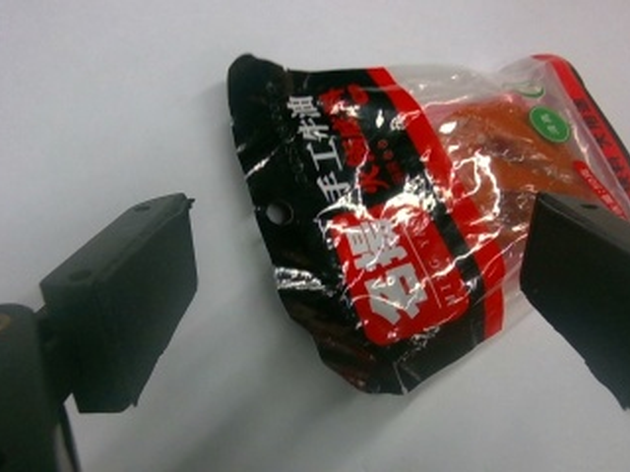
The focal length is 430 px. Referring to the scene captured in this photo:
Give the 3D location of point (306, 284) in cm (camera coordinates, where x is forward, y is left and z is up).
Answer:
(11.9, 0.2, -1.3)

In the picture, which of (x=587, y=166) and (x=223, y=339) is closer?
(x=223, y=339)

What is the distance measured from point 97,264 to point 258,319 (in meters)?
0.061

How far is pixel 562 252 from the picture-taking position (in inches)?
3.36

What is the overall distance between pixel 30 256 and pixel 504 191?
0.464 feet

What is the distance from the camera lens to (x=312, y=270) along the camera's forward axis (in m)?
0.121

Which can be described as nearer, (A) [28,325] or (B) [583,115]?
(A) [28,325]

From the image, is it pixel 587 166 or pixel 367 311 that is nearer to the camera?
pixel 367 311

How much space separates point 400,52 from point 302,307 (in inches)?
4.84

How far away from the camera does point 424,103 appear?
158 millimetres

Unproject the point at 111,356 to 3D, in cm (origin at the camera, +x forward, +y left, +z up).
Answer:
(6.8, 3.2, -1.9)

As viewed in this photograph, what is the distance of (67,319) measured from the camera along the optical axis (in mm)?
65

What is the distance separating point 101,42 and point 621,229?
162 mm

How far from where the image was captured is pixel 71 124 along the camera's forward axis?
0.135 m

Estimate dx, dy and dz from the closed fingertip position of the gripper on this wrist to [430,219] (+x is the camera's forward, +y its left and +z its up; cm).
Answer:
(2.4, -2.7, 0.1)

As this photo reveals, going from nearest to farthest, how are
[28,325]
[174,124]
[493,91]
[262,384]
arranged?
[28,325] → [262,384] → [174,124] → [493,91]

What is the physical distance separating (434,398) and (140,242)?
0.096 metres

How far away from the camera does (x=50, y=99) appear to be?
0.446ft

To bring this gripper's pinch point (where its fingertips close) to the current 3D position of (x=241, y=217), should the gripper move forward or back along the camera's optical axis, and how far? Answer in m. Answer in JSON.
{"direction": "forward", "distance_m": 0.028}

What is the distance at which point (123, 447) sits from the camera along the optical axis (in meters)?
0.105

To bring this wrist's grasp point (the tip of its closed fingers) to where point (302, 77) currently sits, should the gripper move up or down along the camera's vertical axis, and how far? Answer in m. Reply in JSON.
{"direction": "up", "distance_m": 0.053}

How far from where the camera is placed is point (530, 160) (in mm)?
144

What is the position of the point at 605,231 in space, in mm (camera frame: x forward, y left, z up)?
(76, -54, 1)

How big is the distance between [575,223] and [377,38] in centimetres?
12.9

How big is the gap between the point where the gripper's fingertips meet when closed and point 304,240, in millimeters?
22

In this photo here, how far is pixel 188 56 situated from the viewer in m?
0.154

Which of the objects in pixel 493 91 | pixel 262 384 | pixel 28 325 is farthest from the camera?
pixel 493 91
